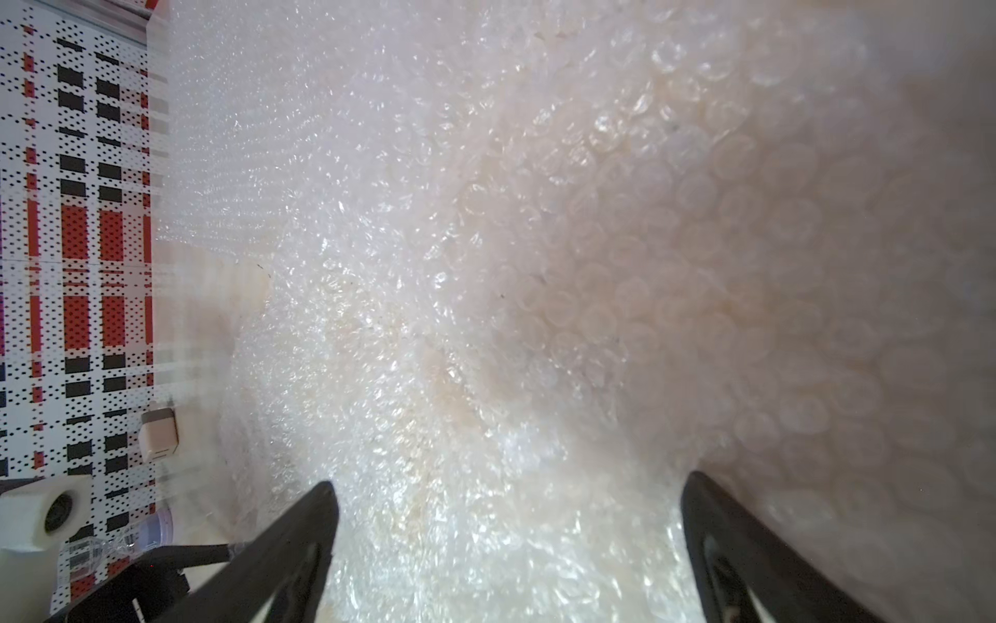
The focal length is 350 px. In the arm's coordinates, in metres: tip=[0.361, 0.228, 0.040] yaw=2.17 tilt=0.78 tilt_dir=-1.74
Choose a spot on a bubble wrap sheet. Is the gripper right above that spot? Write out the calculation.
Bubble wrap sheet: at (620, 236)
Spot straight below the gripper: (554, 467)
Offset right in the image ~ 0.024 m
Offset up in the image ~ 0.072 m
Image right, in the arm's axes = (cos(yaw), sin(yaw)) = (cos(2.17), sin(2.17)) = (-0.564, 0.826)
Image up, in the arm's axes = (-sin(yaw), cos(yaw)) = (-0.826, -0.564)
Move = offset right * image right + offset up * image up = 0.024 * (-0.564, 0.826) + 0.072 * (-0.826, -0.564) = (-0.073, -0.021) m
Target = tip + move = (0.361, 0.228) + (-0.073, -0.021) = (0.288, 0.207) m
Distance to move = sqrt((-0.073)**2 + (-0.021)**2) = 0.076 m
Lined up (within 0.02 m)? 0.076 >= 0.02, so no
